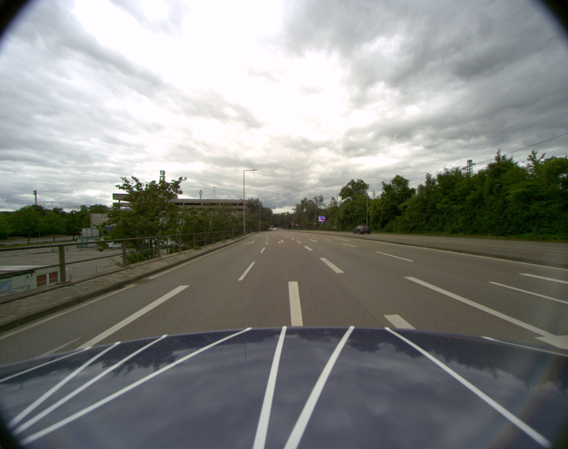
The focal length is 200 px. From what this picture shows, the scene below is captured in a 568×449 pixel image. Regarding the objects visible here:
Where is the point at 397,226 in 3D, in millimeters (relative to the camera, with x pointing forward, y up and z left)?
(30858, 54, -17327)

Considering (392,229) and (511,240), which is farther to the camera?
(392,229)

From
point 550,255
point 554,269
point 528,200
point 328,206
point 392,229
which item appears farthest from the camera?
point 328,206

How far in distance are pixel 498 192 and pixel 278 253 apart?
22.6 metres

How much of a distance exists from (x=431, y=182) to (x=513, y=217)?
36.3ft

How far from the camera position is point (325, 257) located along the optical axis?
1029cm

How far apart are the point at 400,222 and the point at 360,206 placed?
43.7 feet

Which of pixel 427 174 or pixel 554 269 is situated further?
pixel 427 174

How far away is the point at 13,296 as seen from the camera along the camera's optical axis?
51.1 feet

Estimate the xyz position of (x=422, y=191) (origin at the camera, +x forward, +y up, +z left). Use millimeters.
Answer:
(25220, 4385, -17412)

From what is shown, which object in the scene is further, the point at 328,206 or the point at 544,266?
the point at 328,206

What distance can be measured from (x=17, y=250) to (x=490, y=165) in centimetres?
9252

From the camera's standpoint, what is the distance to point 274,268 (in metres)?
8.05

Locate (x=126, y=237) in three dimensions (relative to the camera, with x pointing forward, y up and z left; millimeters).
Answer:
(13817, -733, 11010)

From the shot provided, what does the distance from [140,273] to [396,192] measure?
36.2 m

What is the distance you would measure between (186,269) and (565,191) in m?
24.4

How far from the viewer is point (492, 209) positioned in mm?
17566

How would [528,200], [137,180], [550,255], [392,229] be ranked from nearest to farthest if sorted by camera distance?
[550,255], [137,180], [528,200], [392,229]

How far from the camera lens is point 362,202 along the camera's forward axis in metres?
40.6

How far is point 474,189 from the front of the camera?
66.0 feet

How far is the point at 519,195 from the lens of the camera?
49.6 ft

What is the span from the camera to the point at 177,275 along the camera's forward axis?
7447mm

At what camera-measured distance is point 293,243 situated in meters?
18.8
